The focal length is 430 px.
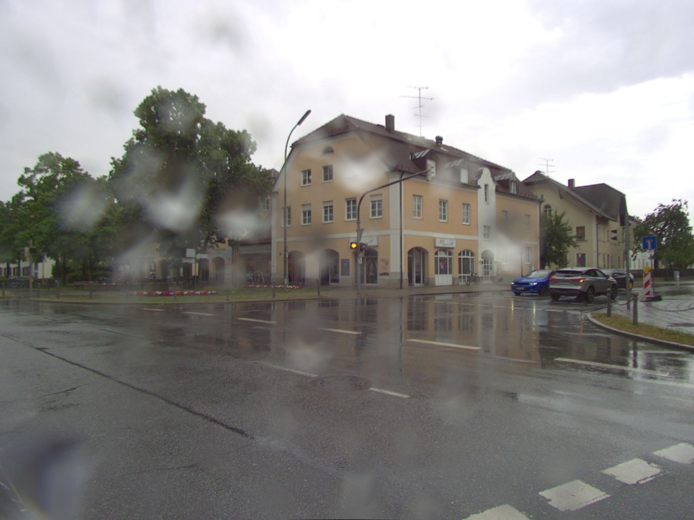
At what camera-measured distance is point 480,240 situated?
3609 centimetres

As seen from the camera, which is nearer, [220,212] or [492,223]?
[220,212]

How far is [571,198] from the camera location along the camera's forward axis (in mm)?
54799

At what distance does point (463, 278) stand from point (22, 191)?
155 feet

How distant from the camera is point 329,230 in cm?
3328

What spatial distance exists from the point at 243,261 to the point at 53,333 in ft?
103

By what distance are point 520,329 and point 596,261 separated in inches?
787

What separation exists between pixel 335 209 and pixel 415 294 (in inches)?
389

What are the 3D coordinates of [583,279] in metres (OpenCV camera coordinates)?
(10.84, 0.85, 19.84)

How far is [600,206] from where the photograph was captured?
195 ft

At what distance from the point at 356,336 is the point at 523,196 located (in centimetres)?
2214

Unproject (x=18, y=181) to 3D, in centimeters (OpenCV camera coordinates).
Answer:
(-3622, -844, 4772)

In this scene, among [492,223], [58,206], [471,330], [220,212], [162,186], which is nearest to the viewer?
[162,186]

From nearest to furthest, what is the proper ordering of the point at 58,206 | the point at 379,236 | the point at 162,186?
the point at 162,186
the point at 379,236
the point at 58,206

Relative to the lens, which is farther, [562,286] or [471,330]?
[471,330]

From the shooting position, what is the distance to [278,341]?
36.5 metres

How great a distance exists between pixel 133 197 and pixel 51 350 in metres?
21.0

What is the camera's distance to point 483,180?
36670 millimetres

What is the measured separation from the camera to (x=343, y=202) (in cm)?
3256

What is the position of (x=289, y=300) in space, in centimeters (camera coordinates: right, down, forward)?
(-302, 205, 2285)

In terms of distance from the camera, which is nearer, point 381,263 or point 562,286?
point 562,286

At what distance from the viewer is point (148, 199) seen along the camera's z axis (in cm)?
2564

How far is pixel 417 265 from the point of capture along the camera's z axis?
3247 centimetres
